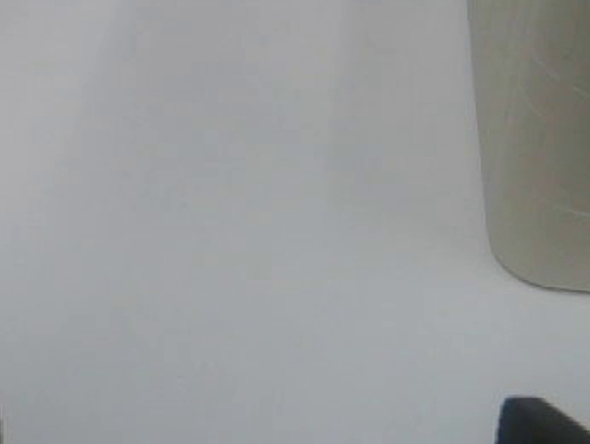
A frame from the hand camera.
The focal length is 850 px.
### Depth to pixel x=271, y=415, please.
Relative to the camera, pixel x=271, y=415 sits at a depth of 393mm.

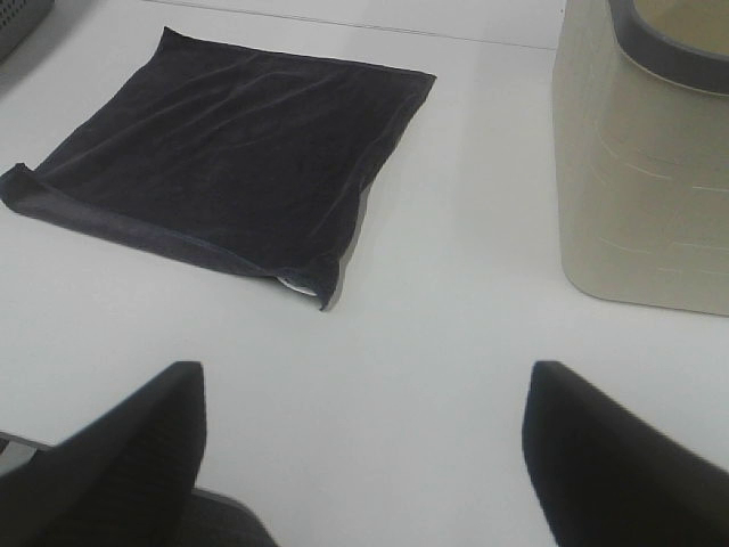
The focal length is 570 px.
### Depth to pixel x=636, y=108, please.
Relative to the camera, pixel x=636, y=108 sits at a depth of 307mm.

